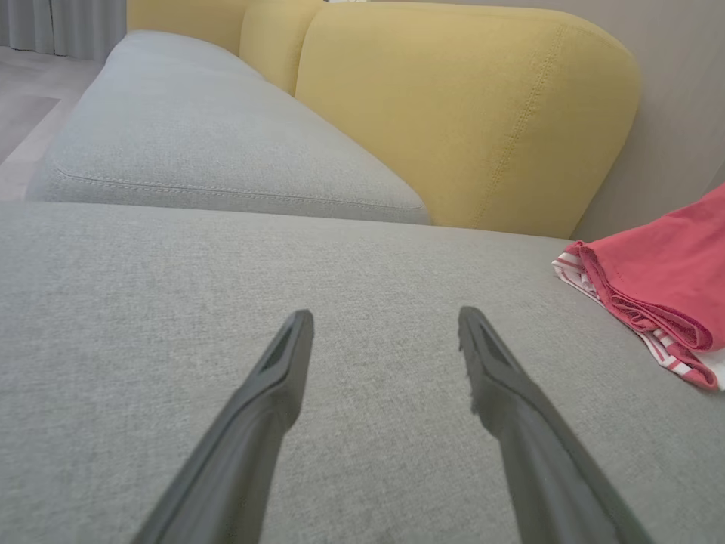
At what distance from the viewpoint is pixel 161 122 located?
1.814ft

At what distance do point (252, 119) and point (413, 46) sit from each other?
380 millimetres

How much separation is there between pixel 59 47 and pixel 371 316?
3615mm

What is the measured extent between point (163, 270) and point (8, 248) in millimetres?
86

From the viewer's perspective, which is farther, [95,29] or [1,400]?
[95,29]

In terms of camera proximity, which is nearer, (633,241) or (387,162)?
(633,241)

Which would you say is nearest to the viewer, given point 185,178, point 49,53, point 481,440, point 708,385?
point 481,440

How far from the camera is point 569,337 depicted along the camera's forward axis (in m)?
0.266

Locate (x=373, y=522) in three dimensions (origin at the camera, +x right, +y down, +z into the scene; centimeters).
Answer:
(0.4, 9.0, 12.7)

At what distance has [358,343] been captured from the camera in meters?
0.204

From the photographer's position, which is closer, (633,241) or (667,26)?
(633,241)

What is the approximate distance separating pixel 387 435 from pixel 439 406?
0.034m

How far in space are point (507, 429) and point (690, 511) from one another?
179mm

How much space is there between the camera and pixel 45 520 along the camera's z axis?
4.17 inches

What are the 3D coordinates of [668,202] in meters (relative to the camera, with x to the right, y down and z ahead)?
(0.557, -0.128, 0.633)

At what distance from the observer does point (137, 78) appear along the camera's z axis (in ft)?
2.617

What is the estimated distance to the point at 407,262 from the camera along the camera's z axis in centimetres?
31.1

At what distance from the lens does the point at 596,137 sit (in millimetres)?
626

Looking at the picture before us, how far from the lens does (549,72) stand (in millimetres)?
547

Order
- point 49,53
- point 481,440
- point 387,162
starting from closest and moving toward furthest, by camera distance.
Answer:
point 481,440 → point 387,162 → point 49,53

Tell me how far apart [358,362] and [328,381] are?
0.022 m

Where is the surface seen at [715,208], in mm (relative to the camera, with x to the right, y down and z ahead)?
(331, -60, 320)

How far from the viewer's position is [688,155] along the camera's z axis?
60.6cm
